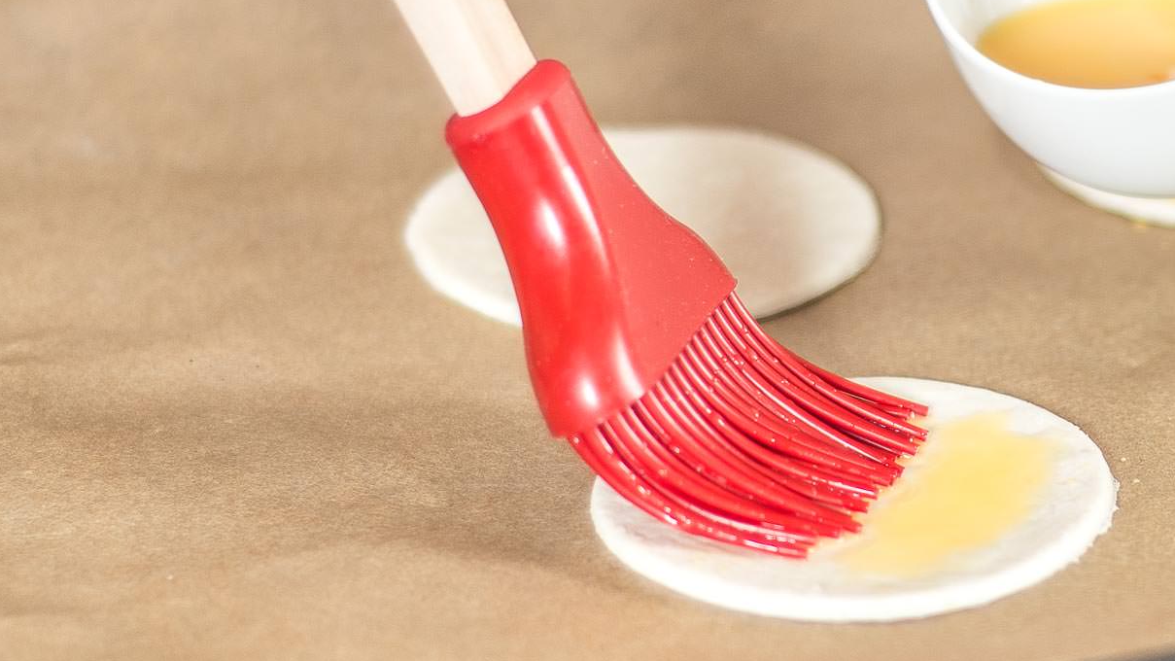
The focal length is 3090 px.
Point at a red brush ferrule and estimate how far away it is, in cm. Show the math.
Position in the image: (583, 253)
Edge pixels: (515, 86), (639, 396)
Span in pixels = sqrt((639 - 515)^2 + (396 - 86)^2) = 334 px
Actual span: about 5.1 cm
Depth = focal length * actual span / span in pixels = 3090 * 5.1 / 334 = 47.2 cm
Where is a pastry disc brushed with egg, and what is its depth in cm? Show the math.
Position in the image: (914, 532)
Edge pixels: (635, 572), (1112, 475)
Span in pixels = sqrt((1112 - 635)^2 + (572 - 475)^2) = 487 px
Actual span: about 7.5 cm
Depth = focal length * actual span / span in pixels = 3090 * 7.5 / 487 = 47.6 cm
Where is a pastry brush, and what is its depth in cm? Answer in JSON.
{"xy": [559, 179], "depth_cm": 46.9}
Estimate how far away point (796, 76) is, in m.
0.625
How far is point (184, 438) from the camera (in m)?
0.517
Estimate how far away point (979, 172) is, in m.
0.586
